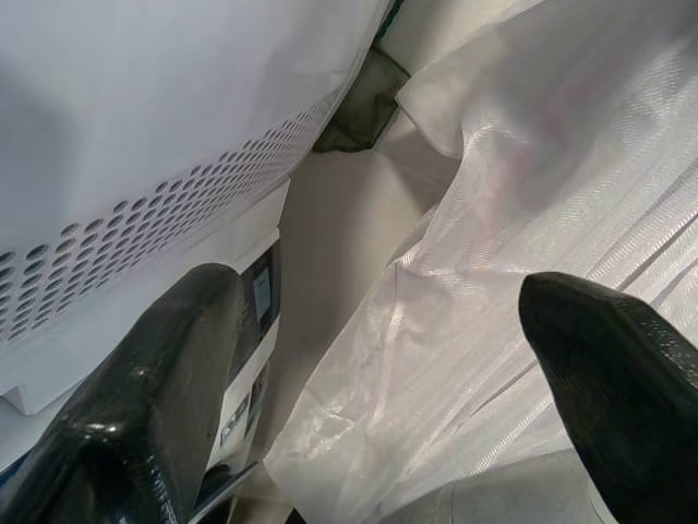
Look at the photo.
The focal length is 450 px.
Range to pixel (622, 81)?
Depth: 268 mm.

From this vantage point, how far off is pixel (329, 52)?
About 212 mm.

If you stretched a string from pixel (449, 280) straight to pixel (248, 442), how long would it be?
Roughly 247 mm.

